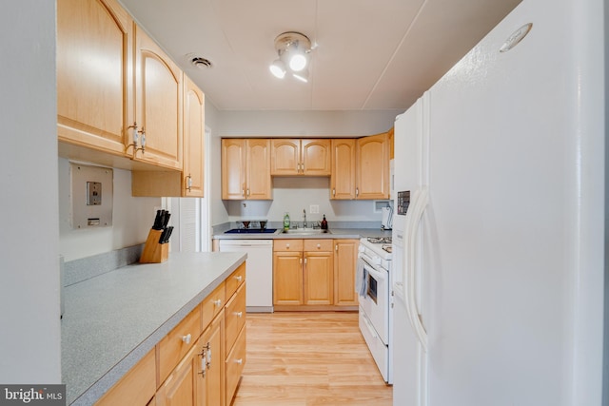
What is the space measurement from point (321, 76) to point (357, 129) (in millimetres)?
1001

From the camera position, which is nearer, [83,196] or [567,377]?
[567,377]

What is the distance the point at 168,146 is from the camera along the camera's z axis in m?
1.36

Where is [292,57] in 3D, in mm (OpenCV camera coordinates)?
(-87, -1066, 1820)

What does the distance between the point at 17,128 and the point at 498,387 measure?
993mm

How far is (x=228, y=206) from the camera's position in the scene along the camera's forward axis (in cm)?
345

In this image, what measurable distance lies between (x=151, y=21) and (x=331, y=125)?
79.7 inches

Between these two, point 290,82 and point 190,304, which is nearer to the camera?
point 190,304

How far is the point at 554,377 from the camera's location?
44 cm

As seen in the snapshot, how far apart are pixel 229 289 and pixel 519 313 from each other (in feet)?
4.33

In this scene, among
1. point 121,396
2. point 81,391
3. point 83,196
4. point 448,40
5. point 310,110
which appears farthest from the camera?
point 310,110

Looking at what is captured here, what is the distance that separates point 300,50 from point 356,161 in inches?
64.7

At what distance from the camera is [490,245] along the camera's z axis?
595 mm

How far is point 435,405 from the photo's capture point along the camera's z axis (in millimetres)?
832

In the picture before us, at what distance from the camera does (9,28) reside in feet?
1.03

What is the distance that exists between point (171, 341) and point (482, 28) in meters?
2.49

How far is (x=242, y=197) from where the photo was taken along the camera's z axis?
10.5 ft

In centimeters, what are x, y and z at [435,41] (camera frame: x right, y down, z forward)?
(96, -118, 182)

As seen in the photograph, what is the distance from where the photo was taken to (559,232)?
43cm

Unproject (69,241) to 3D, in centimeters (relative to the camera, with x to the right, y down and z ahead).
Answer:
(-110, 18, 117)

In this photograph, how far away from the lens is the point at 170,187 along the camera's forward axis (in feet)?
5.08

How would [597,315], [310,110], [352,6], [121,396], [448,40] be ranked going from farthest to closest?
[310,110]
[448,40]
[352,6]
[121,396]
[597,315]

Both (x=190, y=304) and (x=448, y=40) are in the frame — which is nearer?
(x=190, y=304)
